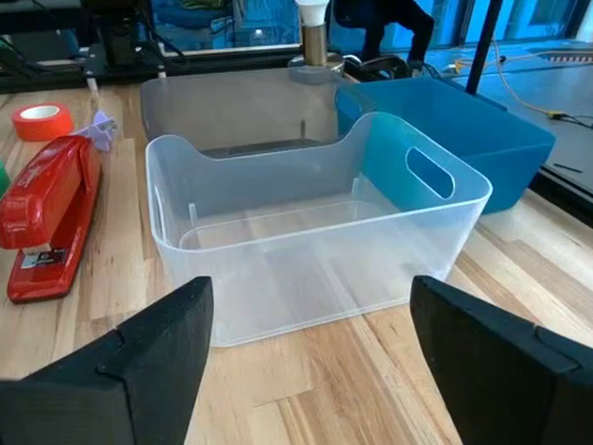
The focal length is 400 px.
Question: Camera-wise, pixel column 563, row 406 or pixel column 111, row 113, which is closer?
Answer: pixel column 563, row 406

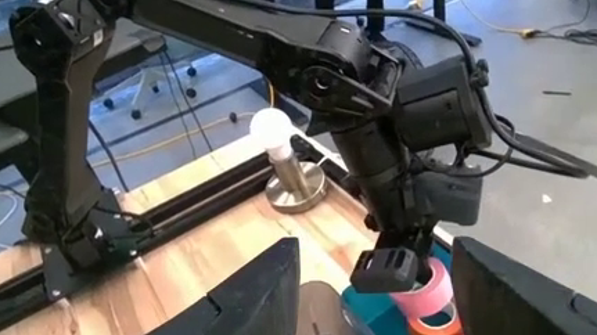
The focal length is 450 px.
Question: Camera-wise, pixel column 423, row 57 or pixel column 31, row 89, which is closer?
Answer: pixel column 31, row 89

